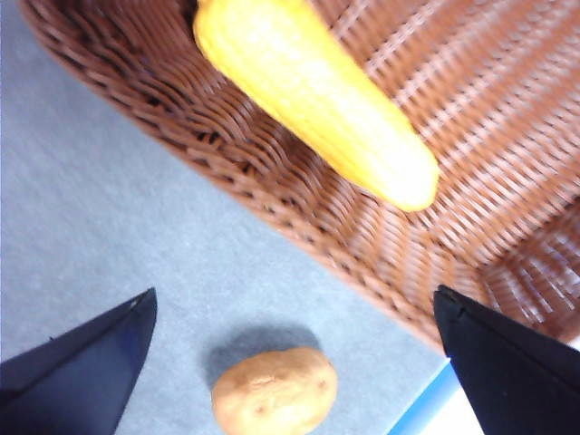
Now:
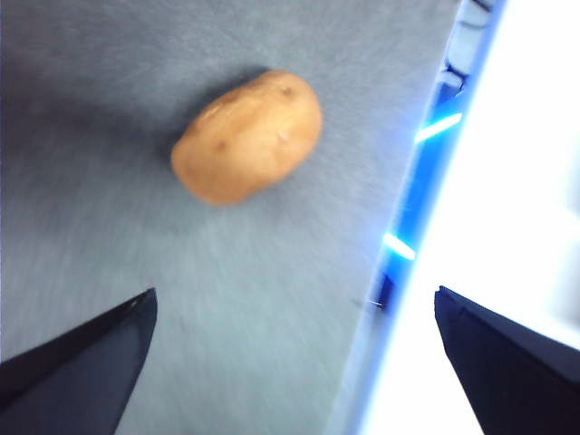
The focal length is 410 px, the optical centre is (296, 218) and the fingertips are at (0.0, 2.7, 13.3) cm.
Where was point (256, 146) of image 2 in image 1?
[284, 422]
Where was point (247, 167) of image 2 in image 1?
[272, 433]
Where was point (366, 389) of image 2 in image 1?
out of view
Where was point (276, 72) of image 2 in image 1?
[319, 359]
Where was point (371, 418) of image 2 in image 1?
out of view
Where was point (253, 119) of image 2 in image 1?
[291, 401]
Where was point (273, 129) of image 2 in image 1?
[301, 413]
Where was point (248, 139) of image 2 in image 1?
[281, 415]
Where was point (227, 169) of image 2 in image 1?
[257, 429]
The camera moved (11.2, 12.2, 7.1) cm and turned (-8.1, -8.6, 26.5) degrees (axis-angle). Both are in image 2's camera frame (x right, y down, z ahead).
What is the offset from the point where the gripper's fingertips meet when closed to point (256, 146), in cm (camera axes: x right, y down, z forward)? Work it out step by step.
Match in image 1: (284, 422)
Lens distortion: small
Without the rotation = (284, 422) rotated by (8.1, 8.6, -26.5) degrees = (419, 330)
Parallax in y = 330 - 146 = 184 px
Pixels from centre = 330 - 218 = 112 px
Depth = (focal length * move down - pixels from centre * move ahead) / parallax = (410 * 12.2 - 112 * 7.1) / 184 = (5002 - 795.2) / 184 = 4206.8 / 184 = 22.9 cm
Right of the camera = (x - centre x) * depth / focal length = (256 - 296) * 22.9 / 410 = -2.2 cm
Down from the camera = (y - centre y) * depth / focal length = (146 - 218) * 22.9 / 410 = -4.0 cm
From the fingertips = (right, down, depth) - fingertips = (-2.2, -4.0, 22.9) - (0.0, 2.7, 13.3) = (-2.2, -6.7, 9.6) cm
Between the fingers? no
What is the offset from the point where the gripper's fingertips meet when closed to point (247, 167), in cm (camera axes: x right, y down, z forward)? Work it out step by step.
Match in image 1: (272, 433)
Lens distortion: small
Without the rotation = (272, 433) rotated by (8.1, 8.6, -26.5) degrees = (413, 344)
Parallax in y = 344 - 167 = 177 px
Pixels from centre = 344 - 218 = 126 px
Depth = (focal length * move down - pixels from centre * move ahead) / parallax = (410 * 12.2 - 126 * 7.1) / 177 = (5002 - 894.6) / 177 = 4107.4 / 177 = 23.2 cm
Right of the camera = (x - centre x) * depth / focal length = (247 - 296) * 23.2 / 410 = -2.8 cm
Down from the camera = (y - centre y) * depth / focal length = (167 - 218) * 23.2 / 410 = -2.9 cm
From the fingertips = (right, down, depth) - fingertips = (-2.8, -2.9, 23.2) - (0.0, 2.7, 13.3) = (-2.8, -5.6, 9.9) cm
Between the fingers? no
